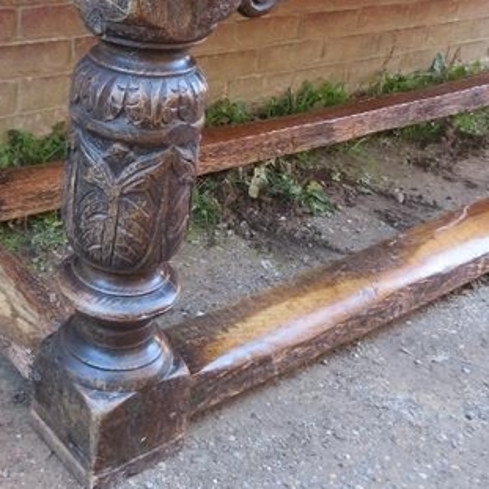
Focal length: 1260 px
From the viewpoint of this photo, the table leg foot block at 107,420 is 150 cm away.
